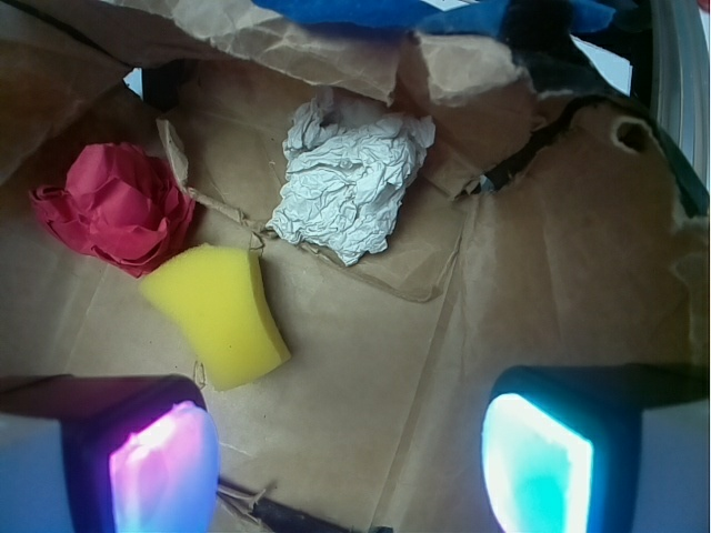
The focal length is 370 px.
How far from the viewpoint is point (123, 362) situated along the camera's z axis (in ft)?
0.516

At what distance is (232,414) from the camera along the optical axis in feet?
0.501

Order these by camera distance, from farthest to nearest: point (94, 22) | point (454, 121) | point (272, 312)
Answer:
point (272, 312) > point (454, 121) > point (94, 22)

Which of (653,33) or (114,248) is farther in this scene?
(653,33)

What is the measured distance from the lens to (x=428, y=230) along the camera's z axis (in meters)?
0.163

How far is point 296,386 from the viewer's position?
0.155 meters

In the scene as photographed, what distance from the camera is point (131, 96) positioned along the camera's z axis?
0.160m

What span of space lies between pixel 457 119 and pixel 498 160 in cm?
2.1

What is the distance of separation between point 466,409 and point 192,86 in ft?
0.610

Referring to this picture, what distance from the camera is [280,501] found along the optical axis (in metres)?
0.147

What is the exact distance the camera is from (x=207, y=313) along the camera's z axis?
0.434 feet

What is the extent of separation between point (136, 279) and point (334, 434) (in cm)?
11.2

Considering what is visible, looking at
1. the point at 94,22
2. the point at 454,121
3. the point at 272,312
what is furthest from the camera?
the point at 272,312

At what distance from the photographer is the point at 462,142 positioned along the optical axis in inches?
5.33

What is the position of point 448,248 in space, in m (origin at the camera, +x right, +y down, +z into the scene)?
(0.049, -0.010, 0.162)

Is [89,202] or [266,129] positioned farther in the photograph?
[266,129]

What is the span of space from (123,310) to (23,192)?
0.204 feet

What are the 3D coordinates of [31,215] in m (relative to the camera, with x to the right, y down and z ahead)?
(-0.127, -0.023, 0.143)

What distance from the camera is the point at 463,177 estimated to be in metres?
0.150

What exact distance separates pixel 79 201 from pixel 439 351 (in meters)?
0.147

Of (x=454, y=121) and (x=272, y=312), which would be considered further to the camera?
(x=272, y=312)

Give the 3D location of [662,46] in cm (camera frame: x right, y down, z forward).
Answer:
(19.4, -13.5, 19.0)

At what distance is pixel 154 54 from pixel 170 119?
47mm
